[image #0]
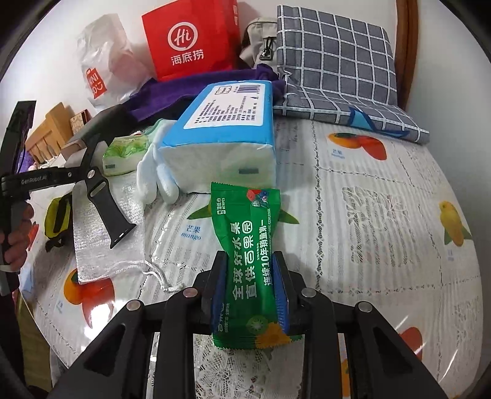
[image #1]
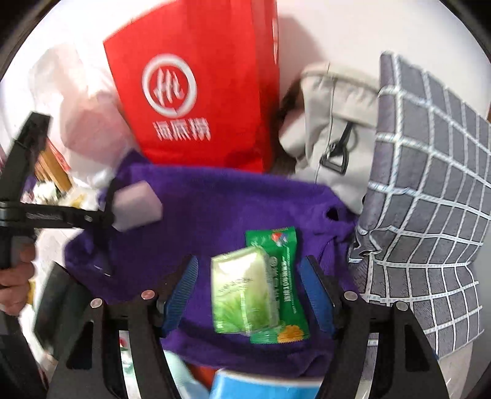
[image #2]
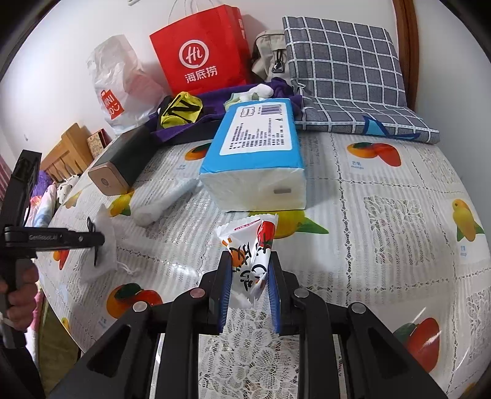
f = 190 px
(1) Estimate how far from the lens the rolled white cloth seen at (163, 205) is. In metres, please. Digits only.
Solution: 0.202
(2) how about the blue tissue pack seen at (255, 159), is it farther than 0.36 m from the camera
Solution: No
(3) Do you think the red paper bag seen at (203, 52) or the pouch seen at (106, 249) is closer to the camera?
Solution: pouch
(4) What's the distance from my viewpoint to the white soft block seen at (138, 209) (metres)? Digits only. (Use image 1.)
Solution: 0.215
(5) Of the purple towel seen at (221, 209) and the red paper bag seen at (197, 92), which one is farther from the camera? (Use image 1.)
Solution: purple towel
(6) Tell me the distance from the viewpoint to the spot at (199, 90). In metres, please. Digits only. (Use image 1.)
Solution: 0.182
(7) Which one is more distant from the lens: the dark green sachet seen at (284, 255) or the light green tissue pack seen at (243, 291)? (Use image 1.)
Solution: dark green sachet
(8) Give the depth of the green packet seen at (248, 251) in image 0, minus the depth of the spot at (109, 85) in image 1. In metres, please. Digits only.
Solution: -0.157
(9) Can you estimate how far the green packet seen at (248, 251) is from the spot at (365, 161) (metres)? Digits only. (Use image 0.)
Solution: 0.170
